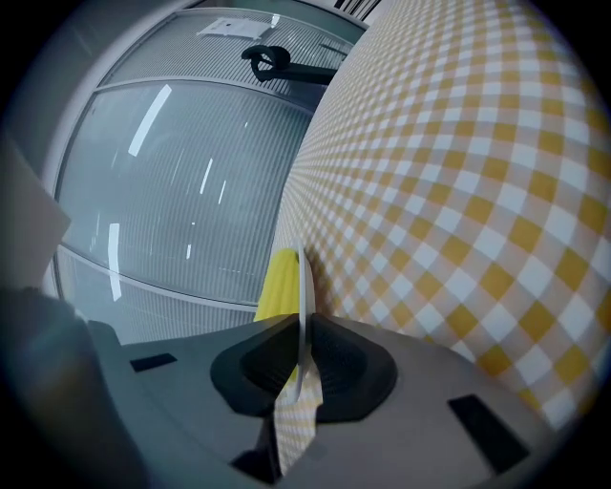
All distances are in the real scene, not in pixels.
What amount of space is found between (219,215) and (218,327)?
0.554 m

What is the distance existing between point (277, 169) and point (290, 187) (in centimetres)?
25.1

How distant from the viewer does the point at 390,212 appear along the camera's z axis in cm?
8.4

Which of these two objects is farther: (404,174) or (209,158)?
(209,158)

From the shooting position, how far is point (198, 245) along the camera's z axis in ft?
1.793

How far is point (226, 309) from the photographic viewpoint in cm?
61.8

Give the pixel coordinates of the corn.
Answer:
[278, 283]

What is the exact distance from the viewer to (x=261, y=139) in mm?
567

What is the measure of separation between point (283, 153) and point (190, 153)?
42.6cm

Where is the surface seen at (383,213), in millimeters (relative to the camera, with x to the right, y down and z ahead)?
(52, -21, 90)

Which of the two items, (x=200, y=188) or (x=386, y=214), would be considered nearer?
(x=386, y=214)

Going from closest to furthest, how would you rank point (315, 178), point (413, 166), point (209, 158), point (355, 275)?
point (413, 166) < point (355, 275) < point (315, 178) < point (209, 158)

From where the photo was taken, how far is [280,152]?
1.983 feet

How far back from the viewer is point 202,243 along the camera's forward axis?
55.2cm

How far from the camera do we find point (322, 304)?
13.7 cm

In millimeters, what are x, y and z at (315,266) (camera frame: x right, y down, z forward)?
(11, 27, 167)

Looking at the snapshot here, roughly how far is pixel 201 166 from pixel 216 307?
643 millimetres

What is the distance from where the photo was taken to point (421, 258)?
0.061 meters
